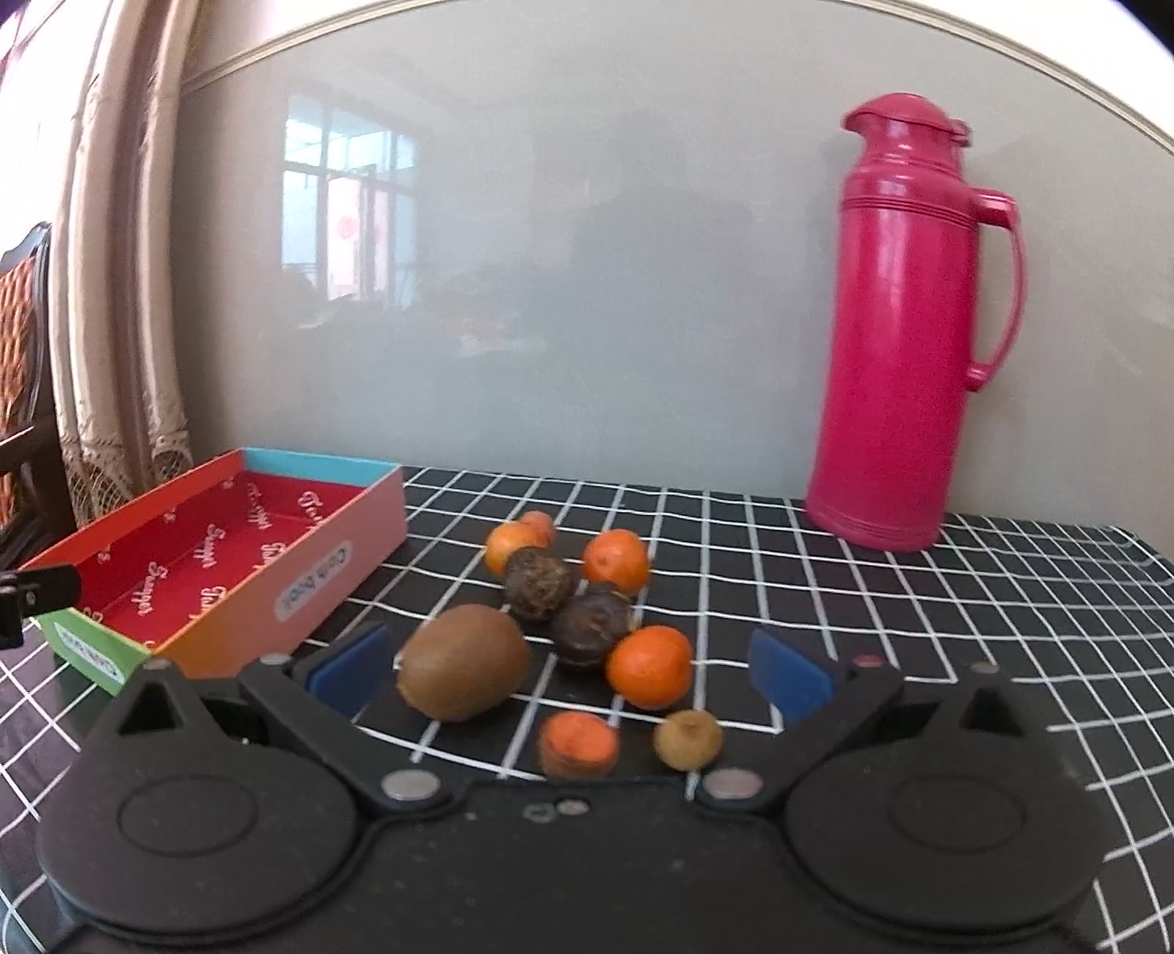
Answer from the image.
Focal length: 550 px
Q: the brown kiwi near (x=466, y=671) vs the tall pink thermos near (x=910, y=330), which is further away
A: tall pink thermos
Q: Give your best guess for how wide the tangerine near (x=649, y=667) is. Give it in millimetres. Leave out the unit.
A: 40
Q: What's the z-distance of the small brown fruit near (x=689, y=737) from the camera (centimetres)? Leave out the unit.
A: 20.3
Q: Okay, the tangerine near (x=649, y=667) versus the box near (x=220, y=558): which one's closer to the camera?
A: tangerine
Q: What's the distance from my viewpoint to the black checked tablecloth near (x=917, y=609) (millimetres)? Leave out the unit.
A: 320
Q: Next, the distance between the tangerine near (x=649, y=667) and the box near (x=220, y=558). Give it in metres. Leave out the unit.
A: 0.320
